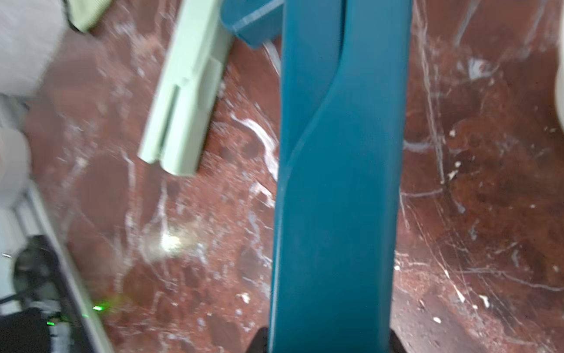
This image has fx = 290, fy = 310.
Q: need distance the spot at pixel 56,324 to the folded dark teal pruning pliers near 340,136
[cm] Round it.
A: 35 centimetres
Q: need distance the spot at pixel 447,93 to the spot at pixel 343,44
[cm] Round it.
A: 10 centimetres
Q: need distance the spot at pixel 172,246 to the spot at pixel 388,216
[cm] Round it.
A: 22 centimetres
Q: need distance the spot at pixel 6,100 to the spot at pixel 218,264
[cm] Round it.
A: 43 centimetres
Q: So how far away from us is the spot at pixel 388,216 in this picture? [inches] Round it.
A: 3 inches
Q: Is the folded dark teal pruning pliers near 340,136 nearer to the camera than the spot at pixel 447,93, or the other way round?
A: The folded dark teal pruning pliers near 340,136
